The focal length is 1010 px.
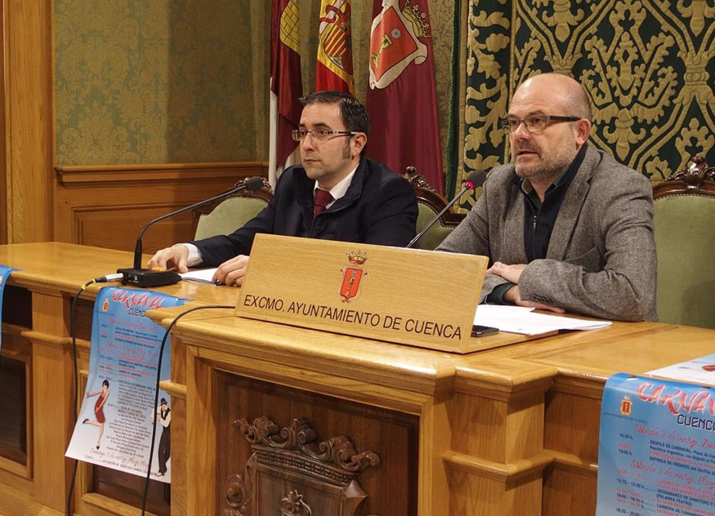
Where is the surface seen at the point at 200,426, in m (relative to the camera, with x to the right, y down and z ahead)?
(-0.29, 0.31, 1.86)

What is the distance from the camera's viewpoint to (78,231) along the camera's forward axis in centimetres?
451

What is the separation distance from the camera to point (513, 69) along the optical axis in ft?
12.7

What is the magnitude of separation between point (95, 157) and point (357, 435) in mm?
3156

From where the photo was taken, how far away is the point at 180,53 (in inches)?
190

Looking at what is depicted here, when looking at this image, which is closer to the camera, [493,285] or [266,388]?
[266,388]

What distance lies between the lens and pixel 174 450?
76.9 inches

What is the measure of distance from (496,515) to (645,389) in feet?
0.95

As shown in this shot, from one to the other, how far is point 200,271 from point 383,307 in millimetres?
1127

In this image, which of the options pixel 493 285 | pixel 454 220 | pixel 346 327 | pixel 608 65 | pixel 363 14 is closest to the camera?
pixel 346 327

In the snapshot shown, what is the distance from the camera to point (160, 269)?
8.90 ft

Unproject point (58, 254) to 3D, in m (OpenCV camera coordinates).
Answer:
(-0.89, -0.01, 3.05)

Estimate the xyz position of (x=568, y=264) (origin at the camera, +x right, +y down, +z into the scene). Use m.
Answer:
(0.45, 0.01, 2.14)

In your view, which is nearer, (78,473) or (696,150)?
(78,473)

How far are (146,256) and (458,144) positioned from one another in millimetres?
1473

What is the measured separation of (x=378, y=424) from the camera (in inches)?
63.9

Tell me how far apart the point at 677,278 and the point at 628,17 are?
1.22 m

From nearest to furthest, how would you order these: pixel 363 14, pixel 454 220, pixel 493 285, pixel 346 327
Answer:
pixel 346 327 < pixel 493 285 < pixel 454 220 < pixel 363 14

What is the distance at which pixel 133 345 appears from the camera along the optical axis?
88.9 inches

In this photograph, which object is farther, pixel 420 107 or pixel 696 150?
pixel 420 107

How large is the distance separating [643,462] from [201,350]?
0.82 metres

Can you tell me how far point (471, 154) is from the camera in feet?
12.8

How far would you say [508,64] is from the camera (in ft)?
12.8
